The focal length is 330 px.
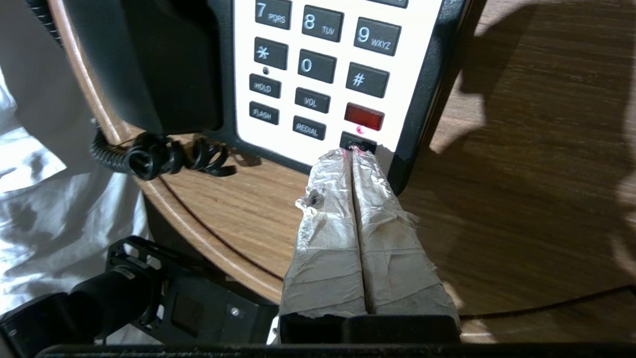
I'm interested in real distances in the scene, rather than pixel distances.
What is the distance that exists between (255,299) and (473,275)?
13.15 inches

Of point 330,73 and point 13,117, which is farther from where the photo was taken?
point 13,117

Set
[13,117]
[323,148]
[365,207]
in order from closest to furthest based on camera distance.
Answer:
[365,207] → [323,148] → [13,117]

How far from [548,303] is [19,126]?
61.0cm

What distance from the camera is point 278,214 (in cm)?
19.5

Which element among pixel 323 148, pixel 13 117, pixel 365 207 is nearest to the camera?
pixel 365 207

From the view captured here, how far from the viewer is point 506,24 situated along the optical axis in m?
0.12

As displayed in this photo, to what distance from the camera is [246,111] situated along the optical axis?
0.463 ft

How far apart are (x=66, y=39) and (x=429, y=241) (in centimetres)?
24.5

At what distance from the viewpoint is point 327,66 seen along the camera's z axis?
11.6 centimetres

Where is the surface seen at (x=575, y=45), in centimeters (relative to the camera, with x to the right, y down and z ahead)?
(9.1, -4.8, 11.4)

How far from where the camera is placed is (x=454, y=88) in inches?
5.25

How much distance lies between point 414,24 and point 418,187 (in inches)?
3.07

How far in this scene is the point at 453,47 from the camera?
0.10 metres

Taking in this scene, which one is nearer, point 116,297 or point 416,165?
point 416,165

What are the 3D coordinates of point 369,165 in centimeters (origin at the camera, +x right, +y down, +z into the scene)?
(1.8, -0.5, 11.3)

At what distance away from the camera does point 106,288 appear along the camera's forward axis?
436 millimetres

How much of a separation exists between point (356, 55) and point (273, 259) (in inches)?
5.72

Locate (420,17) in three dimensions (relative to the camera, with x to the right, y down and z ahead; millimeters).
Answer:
(31, -49, 98)

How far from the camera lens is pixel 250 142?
150mm

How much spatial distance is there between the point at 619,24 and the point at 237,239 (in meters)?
0.21

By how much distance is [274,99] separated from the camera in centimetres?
13.2

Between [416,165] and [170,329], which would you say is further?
[170,329]
